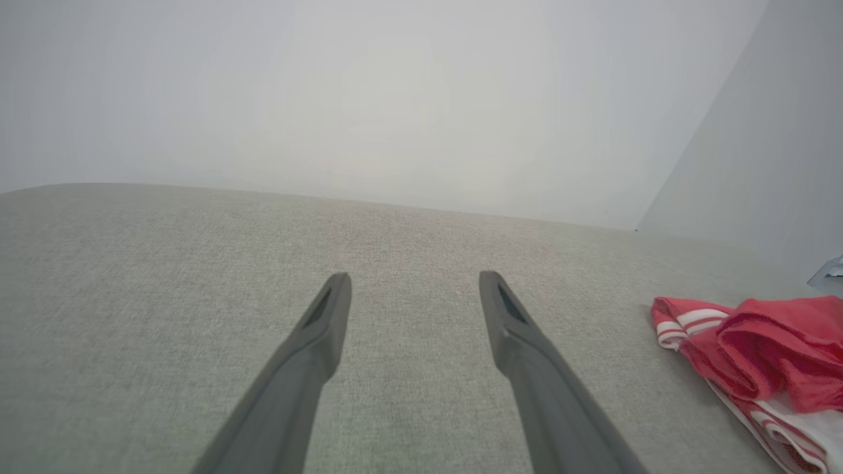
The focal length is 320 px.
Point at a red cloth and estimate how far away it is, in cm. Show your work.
Location: (771, 349)
Opposite edges: (747, 300), (747, 399)
Apparent span = 399 - 300 = 99 px
Actual span ≈ 6.3 cm
Distance from the camera = focal length · actual span / apparent span = 320 · 6.3 / 99 = 20.4 cm
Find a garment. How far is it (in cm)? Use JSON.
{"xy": [774, 423], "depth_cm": 18.1}
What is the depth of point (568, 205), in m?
0.666
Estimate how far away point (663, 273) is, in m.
0.352
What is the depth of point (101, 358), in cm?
16.1
